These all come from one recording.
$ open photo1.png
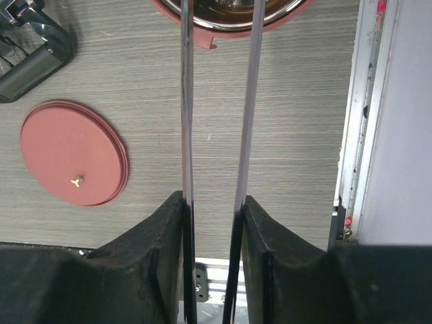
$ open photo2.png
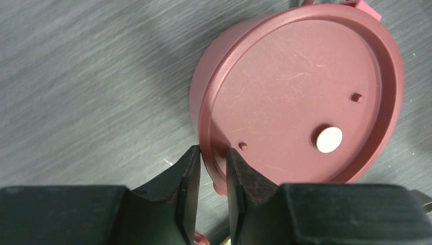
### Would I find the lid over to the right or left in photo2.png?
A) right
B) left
A) right

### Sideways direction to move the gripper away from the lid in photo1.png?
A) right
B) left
A) right

